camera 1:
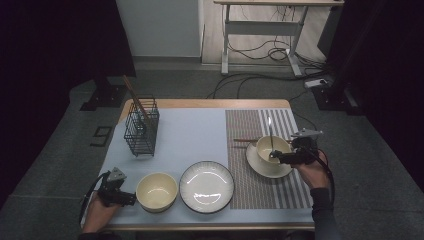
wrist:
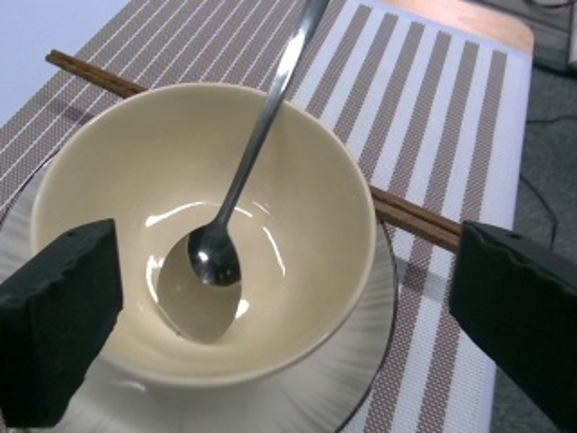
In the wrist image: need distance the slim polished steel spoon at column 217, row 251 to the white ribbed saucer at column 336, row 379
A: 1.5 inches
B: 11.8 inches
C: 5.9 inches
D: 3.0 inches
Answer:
D
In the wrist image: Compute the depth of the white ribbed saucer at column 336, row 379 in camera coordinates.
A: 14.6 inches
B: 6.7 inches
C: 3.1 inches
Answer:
B
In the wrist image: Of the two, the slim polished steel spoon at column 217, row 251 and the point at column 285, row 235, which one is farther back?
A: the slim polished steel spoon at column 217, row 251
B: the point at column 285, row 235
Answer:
B
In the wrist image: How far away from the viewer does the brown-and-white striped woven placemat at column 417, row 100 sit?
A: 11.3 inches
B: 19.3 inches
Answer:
A
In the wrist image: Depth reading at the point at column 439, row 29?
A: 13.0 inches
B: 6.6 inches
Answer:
A
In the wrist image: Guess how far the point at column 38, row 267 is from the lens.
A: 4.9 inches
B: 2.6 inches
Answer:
B
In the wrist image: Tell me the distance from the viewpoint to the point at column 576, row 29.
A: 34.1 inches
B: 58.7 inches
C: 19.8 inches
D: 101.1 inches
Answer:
B
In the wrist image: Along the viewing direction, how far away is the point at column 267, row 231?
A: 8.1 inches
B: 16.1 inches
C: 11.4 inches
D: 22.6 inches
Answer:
A
